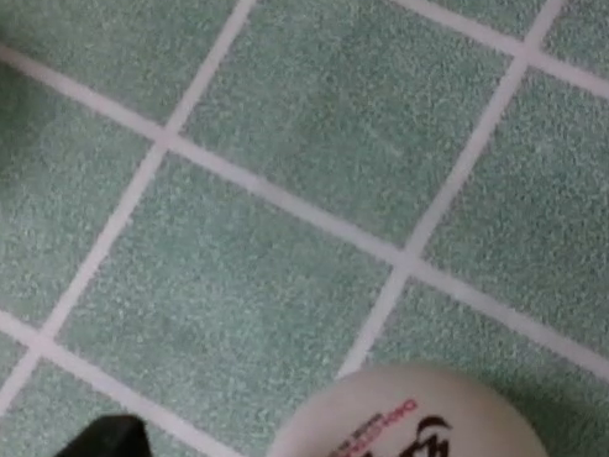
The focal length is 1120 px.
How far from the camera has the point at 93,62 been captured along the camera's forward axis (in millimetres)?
196

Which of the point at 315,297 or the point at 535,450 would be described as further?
the point at 315,297

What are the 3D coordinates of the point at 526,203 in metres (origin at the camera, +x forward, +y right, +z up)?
(0.172, 0.035, 0.004)

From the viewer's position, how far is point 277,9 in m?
0.19

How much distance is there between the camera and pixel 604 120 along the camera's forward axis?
0.17 meters

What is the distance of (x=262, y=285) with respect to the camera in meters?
0.18

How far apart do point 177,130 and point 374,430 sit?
7.5cm

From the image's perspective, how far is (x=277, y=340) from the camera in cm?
17.7

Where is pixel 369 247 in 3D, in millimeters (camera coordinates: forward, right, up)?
(176, 10, -3)

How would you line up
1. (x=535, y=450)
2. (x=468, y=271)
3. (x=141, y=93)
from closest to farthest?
(x=535, y=450) < (x=468, y=271) < (x=141, y=93)

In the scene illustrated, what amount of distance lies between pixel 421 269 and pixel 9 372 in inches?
2.73

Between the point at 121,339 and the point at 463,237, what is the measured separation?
0.189 ft

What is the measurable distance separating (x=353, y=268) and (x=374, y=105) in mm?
27

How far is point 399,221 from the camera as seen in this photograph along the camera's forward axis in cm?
17.6

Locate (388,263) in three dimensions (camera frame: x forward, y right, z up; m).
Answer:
(0.175, 0.013, -0.006)

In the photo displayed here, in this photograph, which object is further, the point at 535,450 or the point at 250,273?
the point at 250,273

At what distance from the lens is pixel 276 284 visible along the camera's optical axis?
179 mm

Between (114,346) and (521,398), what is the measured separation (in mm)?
66

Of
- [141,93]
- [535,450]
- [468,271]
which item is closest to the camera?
[535,450]

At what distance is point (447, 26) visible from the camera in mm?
182

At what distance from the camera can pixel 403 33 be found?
183 millimetres

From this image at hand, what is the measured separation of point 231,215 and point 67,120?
35 millimetres
